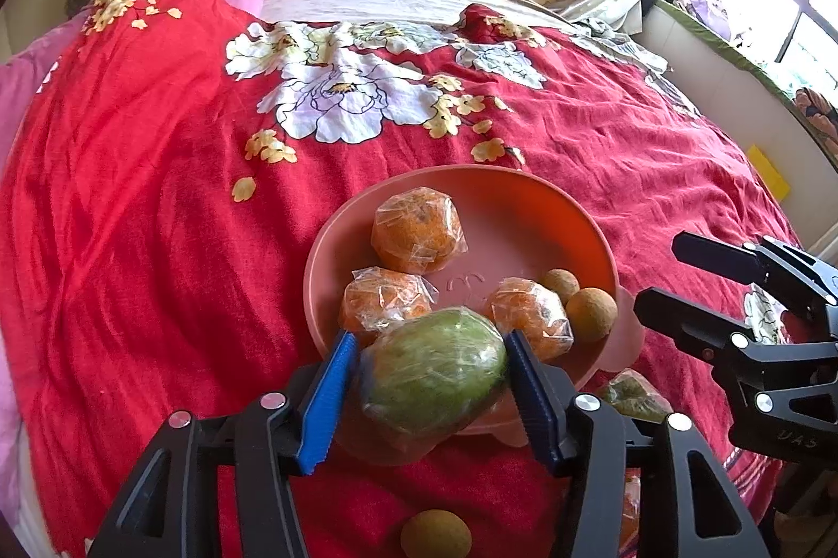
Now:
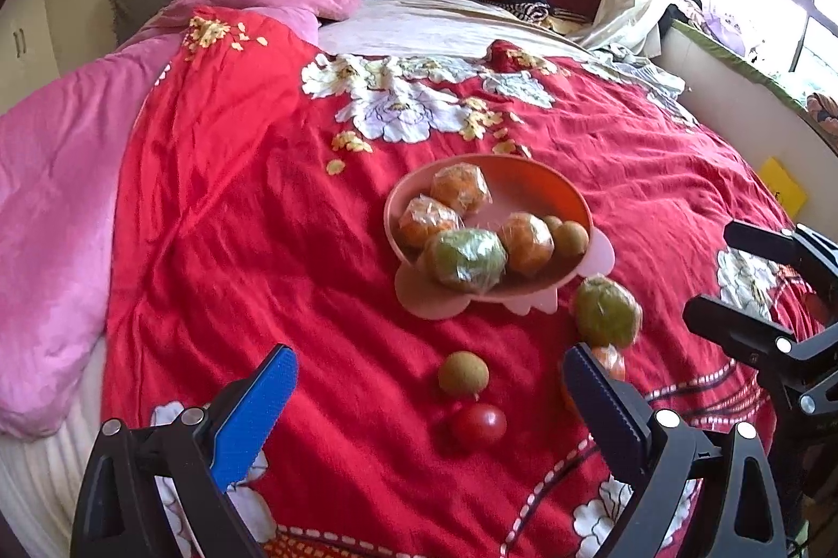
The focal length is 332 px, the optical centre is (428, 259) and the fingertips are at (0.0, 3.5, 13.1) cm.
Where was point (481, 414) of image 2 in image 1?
out of view
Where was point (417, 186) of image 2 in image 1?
[354, 222]
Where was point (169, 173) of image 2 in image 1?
[45, 217]
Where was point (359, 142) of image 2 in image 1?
[278, 147]
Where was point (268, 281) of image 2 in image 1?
[163, 381]
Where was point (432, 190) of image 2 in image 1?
[373, 233]
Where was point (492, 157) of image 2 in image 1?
[471, 169]
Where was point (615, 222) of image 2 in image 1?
[639, 267]
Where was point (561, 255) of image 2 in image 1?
[579, 341]
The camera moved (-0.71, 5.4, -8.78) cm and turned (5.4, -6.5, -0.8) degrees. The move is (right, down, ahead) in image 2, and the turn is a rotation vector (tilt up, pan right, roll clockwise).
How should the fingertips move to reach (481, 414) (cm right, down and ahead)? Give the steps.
In image 1: out of view, so can't triangulate
Depth by eye ≈ 15.2 cm
Right of the camera ≈ 2.7 cm
Down from the camera ≈ 7.8 cm
From the fingertips = (right, down, depth) − fingertips = (2.7, 7.8, 15.2) − (0.0, 3.5, 13.1) = (2.7, 4.3, 2.1) cm
Between the fingers? no
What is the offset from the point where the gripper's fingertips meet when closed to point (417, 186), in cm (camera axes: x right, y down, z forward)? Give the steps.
In image 1: (354, 222)
Lens distortion: small
Without the rotation = (354, 222) rotated by (-5.4, 6.5, 0.8) degrees = (393, 253)
Shift in y = 253 − 186 = 67 px
Pixels from centre = 253 − 259 = -6 px
Depth = (focal length × move down − pixels from centre × move ahead) / shift = (332 × 5.4 − (-6) × (-8.78)) / 67 = (1792.8 − 52.68) / 67 = 1740.12 / 67 = 26.0 cm
Right of the camera = (x − centre x) × depth / focal length = (417 − 428) × 26.0 / 332 = -0.9 cm
Down from the camera = (y − centre y) × depth / focal length = (186 − 259) × 26.0 / 332 = -5.7 cm
From the fingertips = (right, down, depth) − fingertips = (-0.9, -5.7, 26.0) − (0.0, 3.5, 13.1) = (-0.9, -9.2, 12.9) cm
Between the fingers? no
